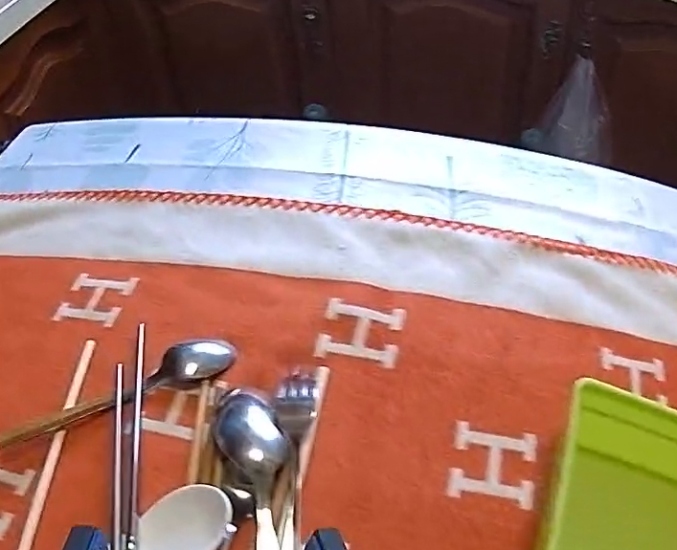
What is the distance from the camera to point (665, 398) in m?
0.321

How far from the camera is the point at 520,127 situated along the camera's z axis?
0.943 m

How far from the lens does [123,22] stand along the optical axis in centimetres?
89.1

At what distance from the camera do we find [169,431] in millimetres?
299

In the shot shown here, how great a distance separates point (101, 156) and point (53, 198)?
0.232 feet

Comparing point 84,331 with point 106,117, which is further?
point 106,117

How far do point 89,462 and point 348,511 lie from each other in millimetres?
141

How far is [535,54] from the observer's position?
0.849 meters

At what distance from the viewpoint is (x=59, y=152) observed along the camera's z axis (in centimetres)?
51.2

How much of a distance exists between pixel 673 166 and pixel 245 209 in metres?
0.847

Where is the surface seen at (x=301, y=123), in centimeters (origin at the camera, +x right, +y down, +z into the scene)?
(-2.9, -13.7, 52.1)

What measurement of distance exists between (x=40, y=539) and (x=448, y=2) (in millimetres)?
858

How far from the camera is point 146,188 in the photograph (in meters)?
0.459

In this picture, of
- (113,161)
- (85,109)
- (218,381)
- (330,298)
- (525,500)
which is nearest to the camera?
(525,500)

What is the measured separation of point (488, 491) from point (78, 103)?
31.78 inches

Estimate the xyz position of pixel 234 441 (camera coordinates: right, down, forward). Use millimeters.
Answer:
(-51, 83, 283)

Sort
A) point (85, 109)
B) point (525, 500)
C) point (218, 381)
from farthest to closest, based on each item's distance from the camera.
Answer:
1. point (85, 109)
2. point (218, 381)
3. point (525, 500)

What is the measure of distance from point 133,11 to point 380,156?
0.633 m

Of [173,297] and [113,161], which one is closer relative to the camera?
[173,297]

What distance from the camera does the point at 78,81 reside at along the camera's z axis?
0.814m

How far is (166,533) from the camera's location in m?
0.245

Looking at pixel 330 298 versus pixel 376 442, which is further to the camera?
pixel 330 298

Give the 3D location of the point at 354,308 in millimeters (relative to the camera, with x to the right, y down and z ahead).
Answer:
(10, 20, 358)
